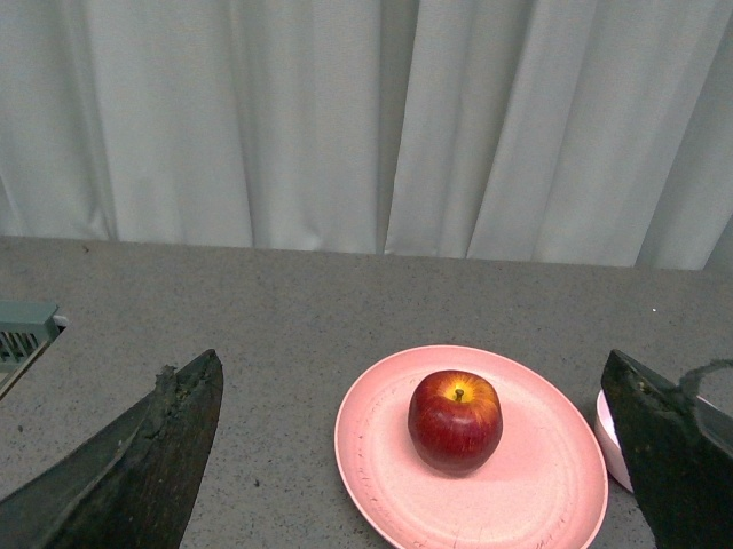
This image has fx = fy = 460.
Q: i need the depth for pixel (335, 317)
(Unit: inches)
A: ~22.3 in
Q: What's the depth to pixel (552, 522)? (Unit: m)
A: ~0.355 m
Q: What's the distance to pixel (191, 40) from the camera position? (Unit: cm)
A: ~54.1 cm
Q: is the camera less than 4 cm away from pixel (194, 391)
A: no
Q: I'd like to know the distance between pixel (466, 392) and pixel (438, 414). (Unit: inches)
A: ~1.3 in
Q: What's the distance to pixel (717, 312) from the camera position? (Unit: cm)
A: ~63.0 cm
